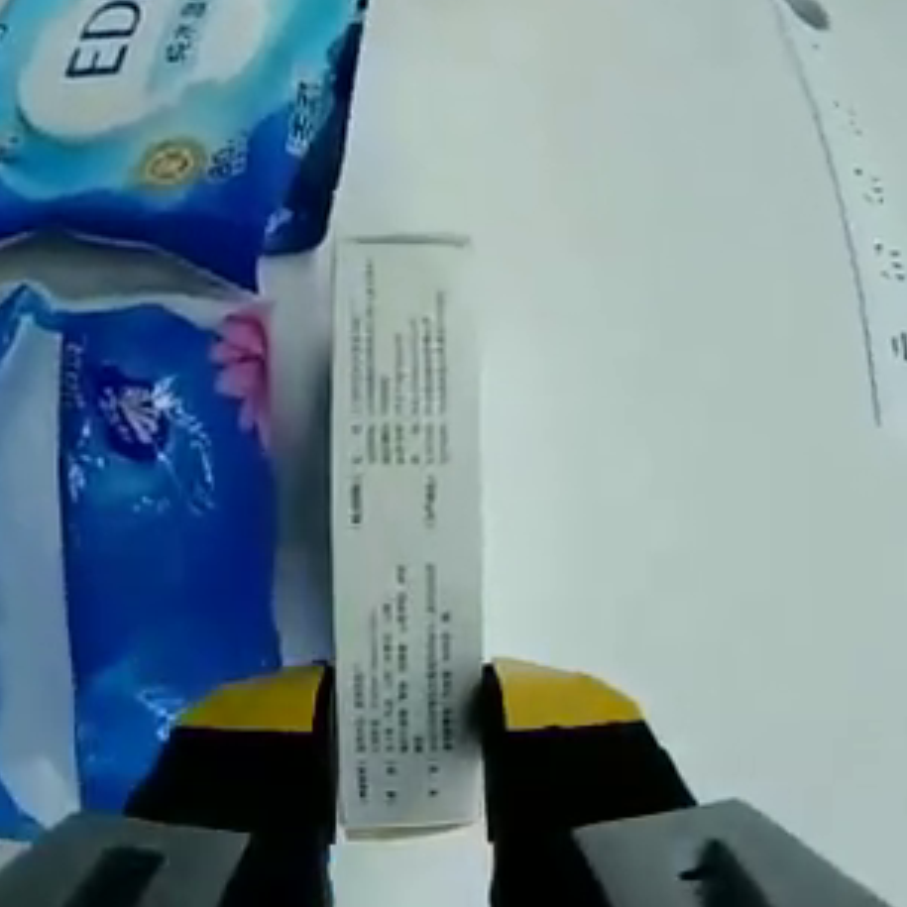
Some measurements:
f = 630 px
Do you know how wide the box @ x=402, y=391 is? -> roughly 27 millimeters
camera to the blue wipes pack @ x=81, y=450 distance pls -> roughly 105 millimeters
Report the depth value at the box @ x=402, y=391. -> roughly 116 millimeters
